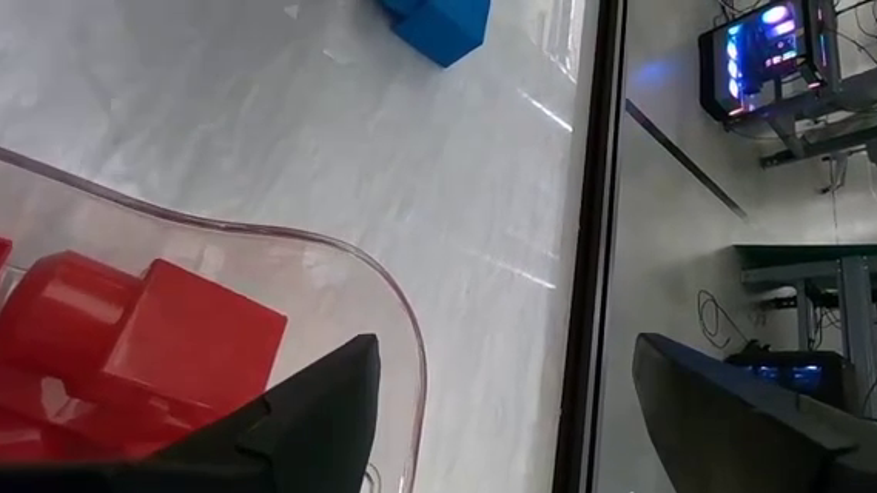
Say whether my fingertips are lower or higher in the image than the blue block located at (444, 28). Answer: Lower
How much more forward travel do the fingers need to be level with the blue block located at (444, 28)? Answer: 203 millimetres
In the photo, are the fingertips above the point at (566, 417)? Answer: Yes
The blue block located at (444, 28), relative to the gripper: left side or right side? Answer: Left
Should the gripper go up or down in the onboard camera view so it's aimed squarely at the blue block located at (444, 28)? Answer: Up
